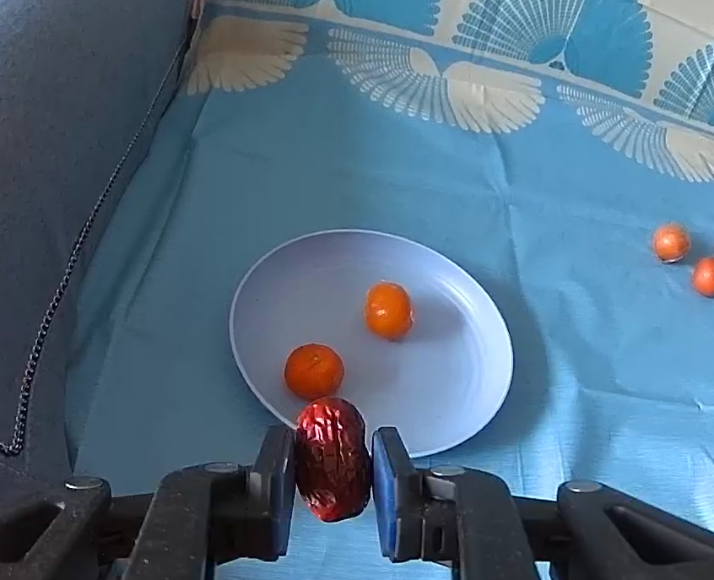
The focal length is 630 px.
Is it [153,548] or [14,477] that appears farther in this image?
[14,477]

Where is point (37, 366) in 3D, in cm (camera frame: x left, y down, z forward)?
(19.0, 4.6, 33.9)

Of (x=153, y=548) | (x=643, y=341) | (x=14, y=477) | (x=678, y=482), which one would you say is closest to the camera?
(x=153, y=548)

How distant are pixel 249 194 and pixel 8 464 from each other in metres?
0.322

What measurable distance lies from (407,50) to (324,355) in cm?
47.7

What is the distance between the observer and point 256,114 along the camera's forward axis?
2.040 feet

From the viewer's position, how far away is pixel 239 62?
0.682 metres

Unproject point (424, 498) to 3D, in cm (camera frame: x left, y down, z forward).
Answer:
(-1.2, 3.7, 10.8)

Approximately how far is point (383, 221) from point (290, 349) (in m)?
0.170

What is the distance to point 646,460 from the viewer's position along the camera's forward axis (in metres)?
0.420

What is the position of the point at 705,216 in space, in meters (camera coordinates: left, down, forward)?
(-0.407, -0.085, 0.649)

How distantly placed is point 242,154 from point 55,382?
293 mm

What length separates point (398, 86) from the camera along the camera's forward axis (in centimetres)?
69.8

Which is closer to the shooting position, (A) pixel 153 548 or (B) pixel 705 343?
(A) pixel 153 548

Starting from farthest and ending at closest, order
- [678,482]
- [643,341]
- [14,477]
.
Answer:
[643,341], [678,482], [14,477]

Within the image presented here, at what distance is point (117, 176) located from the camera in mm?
480

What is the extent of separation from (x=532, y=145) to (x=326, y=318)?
1.175 feet

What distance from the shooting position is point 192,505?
3.50 inches

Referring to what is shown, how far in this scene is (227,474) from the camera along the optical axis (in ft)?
0.338

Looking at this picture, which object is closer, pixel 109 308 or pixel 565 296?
pixel 109 308

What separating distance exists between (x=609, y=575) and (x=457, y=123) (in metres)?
0.643

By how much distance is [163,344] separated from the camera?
0.405 m

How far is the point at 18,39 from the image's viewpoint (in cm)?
37.5
